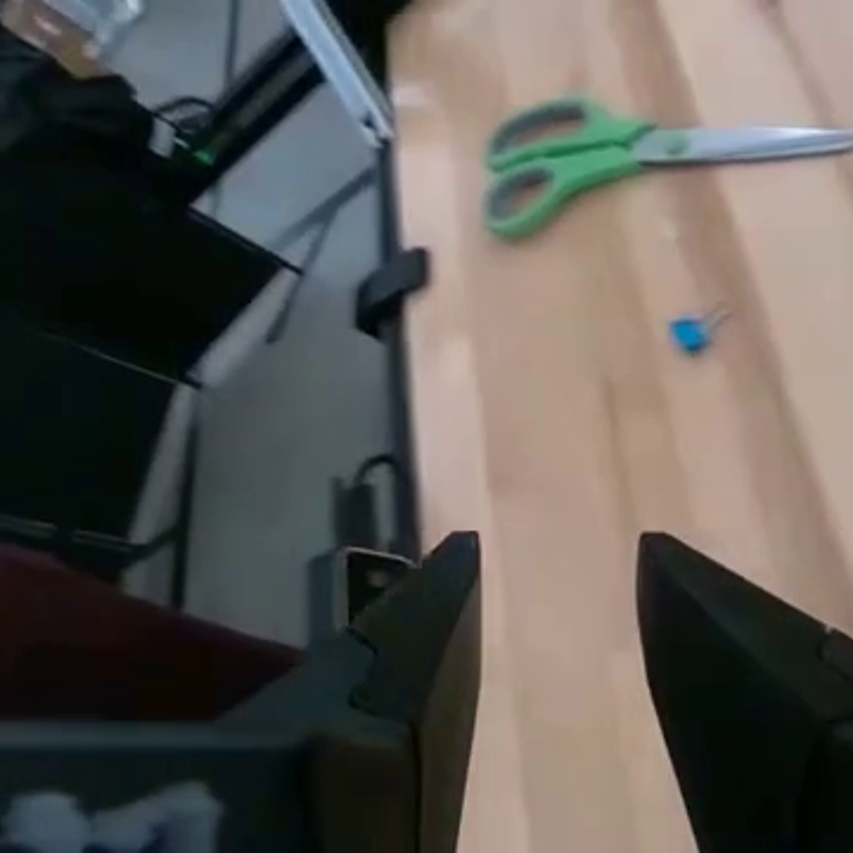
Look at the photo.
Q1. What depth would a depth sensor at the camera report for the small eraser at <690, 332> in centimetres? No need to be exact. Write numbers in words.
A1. thirty centimetres

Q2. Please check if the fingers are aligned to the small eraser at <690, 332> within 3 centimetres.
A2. no

